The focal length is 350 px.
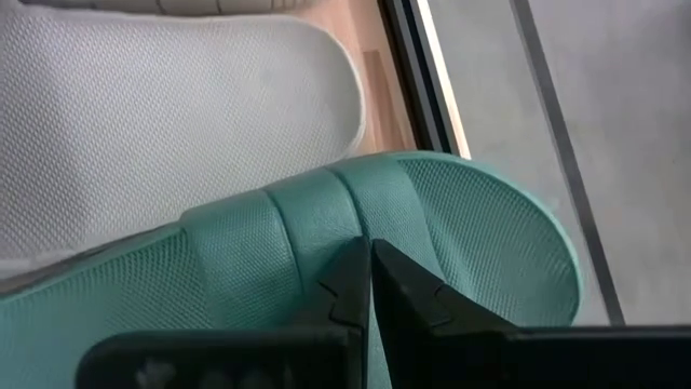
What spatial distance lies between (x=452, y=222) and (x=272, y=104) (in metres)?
0.09

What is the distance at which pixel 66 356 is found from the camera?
0.313 ft

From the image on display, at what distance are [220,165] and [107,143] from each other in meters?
0.04

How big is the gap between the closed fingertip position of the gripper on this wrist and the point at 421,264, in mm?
15

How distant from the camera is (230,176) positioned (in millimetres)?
140

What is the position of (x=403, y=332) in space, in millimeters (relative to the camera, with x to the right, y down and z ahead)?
(13, 31, 77)

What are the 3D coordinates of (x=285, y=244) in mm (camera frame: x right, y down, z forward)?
(-17, 15, 102)

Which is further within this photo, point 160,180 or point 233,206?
point 160,180

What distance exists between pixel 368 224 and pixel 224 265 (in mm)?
44

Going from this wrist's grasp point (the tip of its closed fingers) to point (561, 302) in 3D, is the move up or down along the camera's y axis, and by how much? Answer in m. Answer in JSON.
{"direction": "down", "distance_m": 0.020}

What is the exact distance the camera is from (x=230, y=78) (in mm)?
142

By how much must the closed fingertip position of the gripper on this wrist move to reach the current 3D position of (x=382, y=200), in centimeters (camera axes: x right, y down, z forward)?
(0.2, -1.6, 0.2)

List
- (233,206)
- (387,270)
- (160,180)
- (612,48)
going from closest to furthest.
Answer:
(387,270) → (233,206) → (160,180) → (612,48)

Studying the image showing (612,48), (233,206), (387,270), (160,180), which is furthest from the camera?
(612,48)

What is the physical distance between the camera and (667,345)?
3.6cm

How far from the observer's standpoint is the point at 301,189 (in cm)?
11.0

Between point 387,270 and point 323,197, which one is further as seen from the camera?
point 323,197

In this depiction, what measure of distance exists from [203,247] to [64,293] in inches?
1.52

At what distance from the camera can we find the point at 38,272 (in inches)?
4.32

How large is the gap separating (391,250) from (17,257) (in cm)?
11.3

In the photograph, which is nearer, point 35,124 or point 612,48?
point 35,124

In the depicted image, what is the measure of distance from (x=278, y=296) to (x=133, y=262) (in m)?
0.04

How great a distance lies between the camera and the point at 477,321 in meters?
0.06

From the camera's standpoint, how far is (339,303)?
0.217 ft

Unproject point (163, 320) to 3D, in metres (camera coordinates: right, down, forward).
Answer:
(-0.050, 0.036, 0.097)

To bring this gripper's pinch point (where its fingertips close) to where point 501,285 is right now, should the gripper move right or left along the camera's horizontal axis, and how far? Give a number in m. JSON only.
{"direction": "right", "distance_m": 0.044}

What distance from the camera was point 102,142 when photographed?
12.5cm
